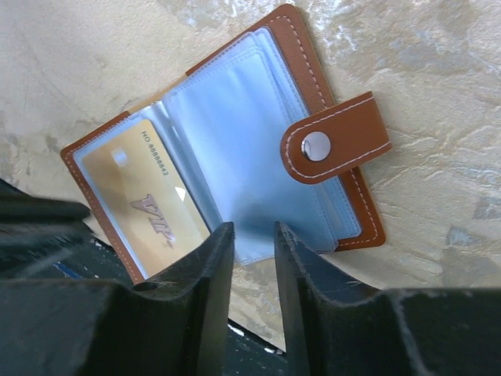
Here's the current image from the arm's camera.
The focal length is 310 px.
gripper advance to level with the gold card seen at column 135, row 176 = 0.03 metres
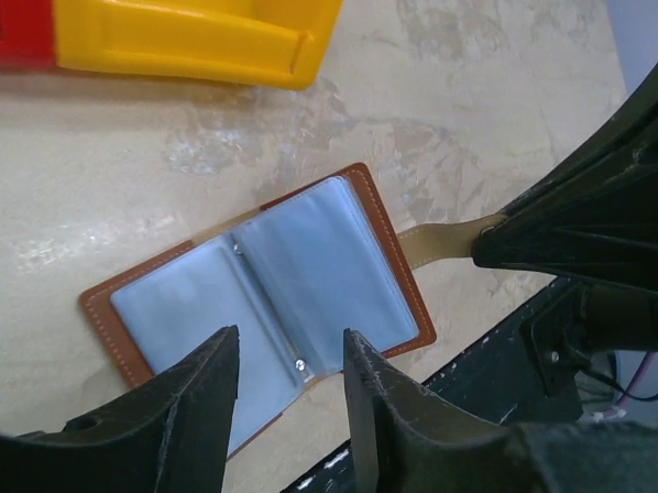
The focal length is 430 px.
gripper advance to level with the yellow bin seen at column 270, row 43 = 0.13 metres
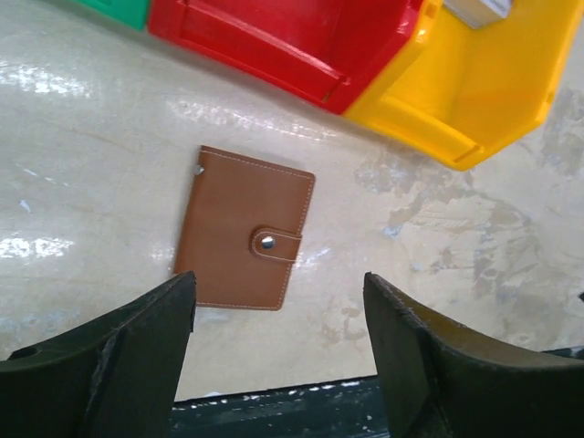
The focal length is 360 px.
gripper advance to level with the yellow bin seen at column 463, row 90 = 0.19 metres
